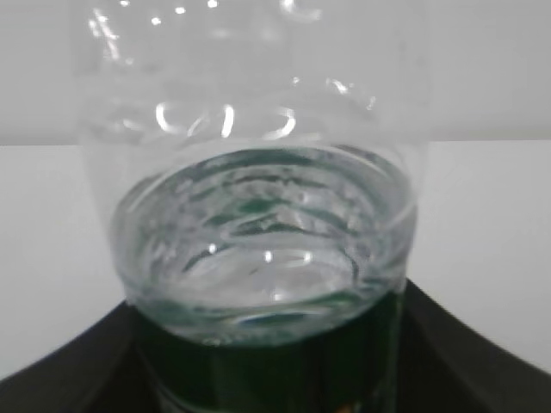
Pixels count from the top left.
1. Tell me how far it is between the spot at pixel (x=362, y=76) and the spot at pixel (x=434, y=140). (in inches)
3.1
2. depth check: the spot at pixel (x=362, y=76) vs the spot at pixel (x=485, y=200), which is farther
spot at pixel (x=362, y=76)
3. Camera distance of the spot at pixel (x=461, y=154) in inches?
11.0
